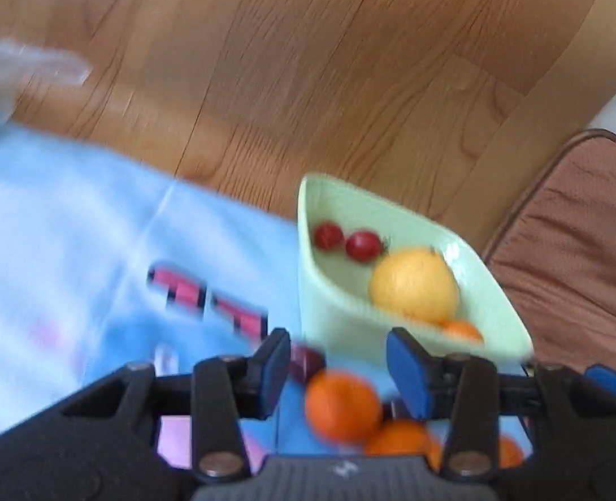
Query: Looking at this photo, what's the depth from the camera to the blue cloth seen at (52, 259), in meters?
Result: approx. 0.208 meters
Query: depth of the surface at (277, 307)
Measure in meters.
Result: approx. 0.265 meters
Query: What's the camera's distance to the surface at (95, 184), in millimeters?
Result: approx. 278 millimeters
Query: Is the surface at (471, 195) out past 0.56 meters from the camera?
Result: nope
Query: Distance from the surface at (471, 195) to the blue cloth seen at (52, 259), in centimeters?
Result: approx. 38.3 centimeters
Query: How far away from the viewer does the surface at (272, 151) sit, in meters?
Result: approx. 0.382 meters
